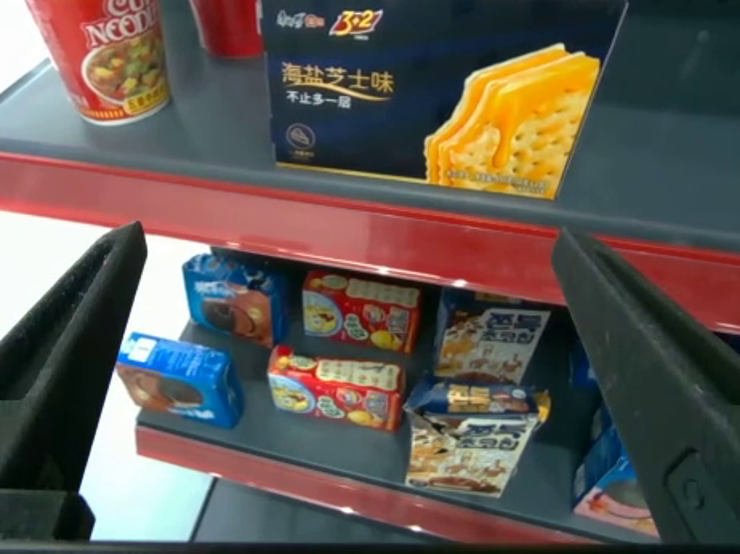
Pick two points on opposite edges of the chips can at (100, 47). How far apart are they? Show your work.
Real size: about 6.7 cm
Edge pixels: (49, 52), (163, 41)
Size in pixels = sqrt((163 - 49)^2 + (52 - 41)^2) = 115 px
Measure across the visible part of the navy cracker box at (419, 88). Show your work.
Real size: about 15.4 cm
Edge pixels: (269, 88), (595, 88)
Size in pixels = 595 - 269 = 326 px
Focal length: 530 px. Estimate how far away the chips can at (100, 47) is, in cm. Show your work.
Depth = focal length * real size / size in pixels = 530 * 6.7 / 115 = 30.9 cm
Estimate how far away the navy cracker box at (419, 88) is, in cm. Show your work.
Depth = focal length * real size / size in pixels = 530 * 15.4 / 326 = 25.0 cm
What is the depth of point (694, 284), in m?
0.257
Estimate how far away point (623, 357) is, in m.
0.099
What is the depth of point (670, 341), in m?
0.091
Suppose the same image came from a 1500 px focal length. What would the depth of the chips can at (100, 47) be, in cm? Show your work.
Depth = focal length * real size / size in pixels = 1500 * 6.7 / 115 = 87.4 cm
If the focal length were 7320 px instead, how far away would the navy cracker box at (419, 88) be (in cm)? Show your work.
Depth = focal length * real size / size in pixels = 7320 * 15.4 / 326 = 345.8 cm
